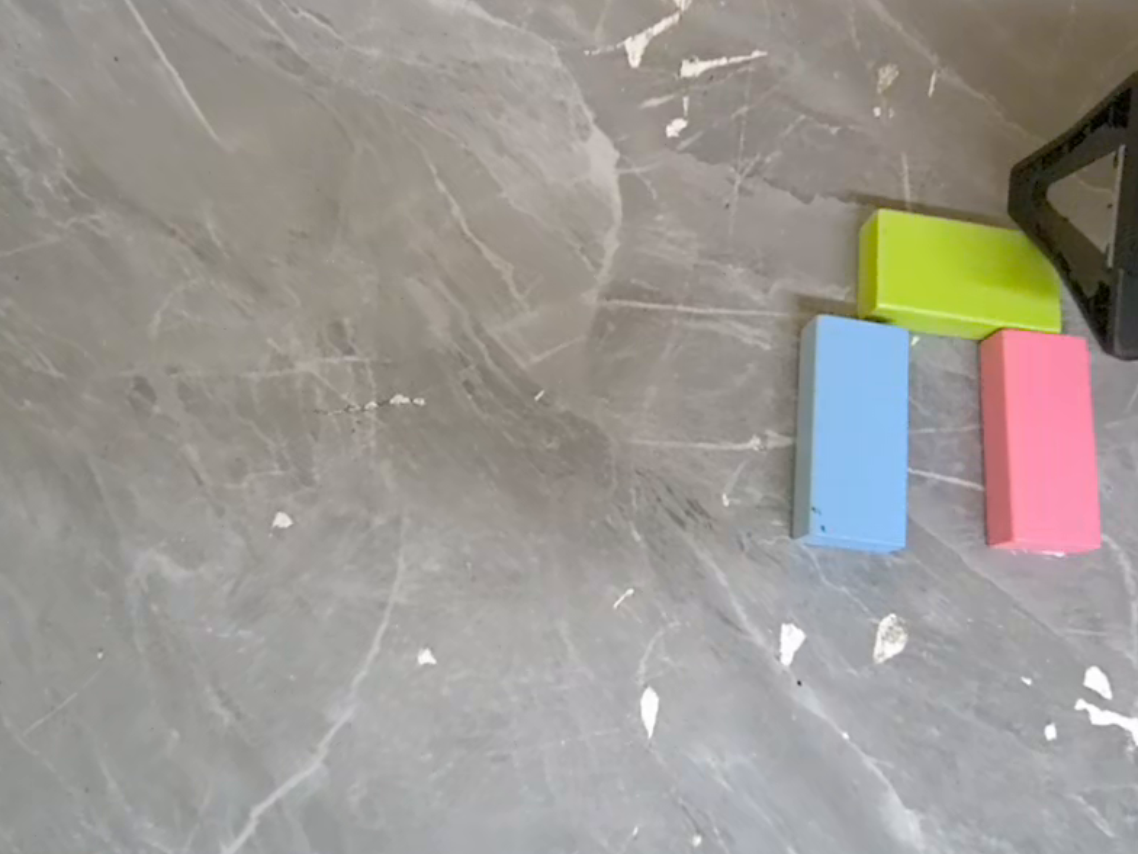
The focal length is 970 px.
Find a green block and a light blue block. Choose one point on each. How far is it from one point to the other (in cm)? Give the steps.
Green block: at (950, 276), depth ≈ 29.0 cm
Light blue block: at (854, 355), depth ≈ 27.8 cm
Offset in the image plane ≈ 3.9 cm
Depth offset = 29.0 − 27.8 = 1.2 cm
Straight-line distance = √(offset in the image plane² + depth offset²) = √(3.9² + 1.2²) = 4.1 cm
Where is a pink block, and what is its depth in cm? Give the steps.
Location: (1037, 368)
Opposite edges: (1036, 333), (1044, 552)
Apparent size = √((1044 − 1036)² + (552 − 333)²) = 219 px
Actual size ≈ 6.1 cm
Distance from the camera = focal length × actual size / apparent size = 970 × 6.1 / 219 = 27.0 cm
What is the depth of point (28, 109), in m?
0.26
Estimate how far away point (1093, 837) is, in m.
0.28
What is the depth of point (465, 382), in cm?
27.1
